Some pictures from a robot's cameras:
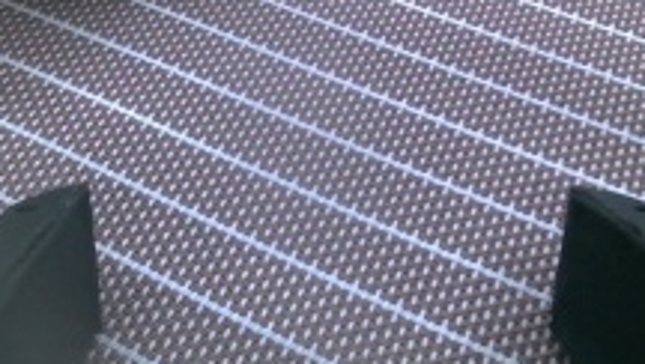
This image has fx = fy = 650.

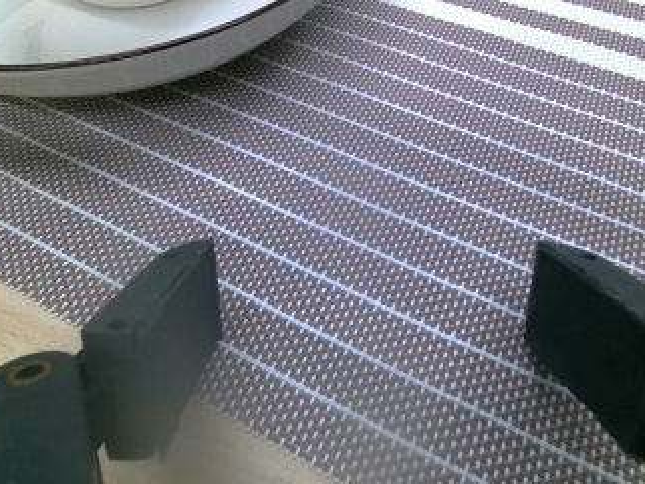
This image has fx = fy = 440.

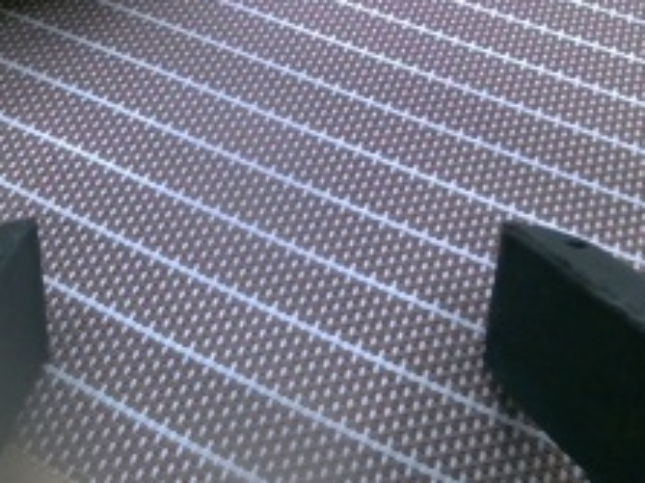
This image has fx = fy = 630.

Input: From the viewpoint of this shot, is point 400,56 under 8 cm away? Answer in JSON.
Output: {"value": false}
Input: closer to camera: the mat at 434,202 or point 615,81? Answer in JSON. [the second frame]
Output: {"value": "mat at 434,202"}
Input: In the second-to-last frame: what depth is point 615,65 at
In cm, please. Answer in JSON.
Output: {"value_cm": 14.8}
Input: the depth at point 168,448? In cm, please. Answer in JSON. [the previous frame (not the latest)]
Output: {"value_cm": 9.3}
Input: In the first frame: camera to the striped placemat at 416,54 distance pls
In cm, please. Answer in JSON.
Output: {"value_cm": 13.4}
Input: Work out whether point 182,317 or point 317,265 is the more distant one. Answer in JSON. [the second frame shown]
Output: {"value": "point 317,265"}
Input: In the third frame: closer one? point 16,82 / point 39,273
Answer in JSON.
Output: {"value": "point 39,273"}
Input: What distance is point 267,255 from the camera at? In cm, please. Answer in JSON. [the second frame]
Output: {"value_cm": 11.5}
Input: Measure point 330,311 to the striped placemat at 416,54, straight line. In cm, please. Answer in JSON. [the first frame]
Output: {"value_cm": 5.7}
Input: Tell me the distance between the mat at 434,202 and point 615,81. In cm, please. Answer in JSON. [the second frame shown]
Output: {"value_cm": 8.4}
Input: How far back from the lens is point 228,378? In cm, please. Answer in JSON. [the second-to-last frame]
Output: {"value_cm": 10.0}
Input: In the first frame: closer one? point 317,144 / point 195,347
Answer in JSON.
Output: {"value": "point 195,347"}
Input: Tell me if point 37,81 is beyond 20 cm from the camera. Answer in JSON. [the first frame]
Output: {"value": false}
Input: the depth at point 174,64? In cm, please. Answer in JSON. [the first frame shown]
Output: {"value_cm": 12.8}
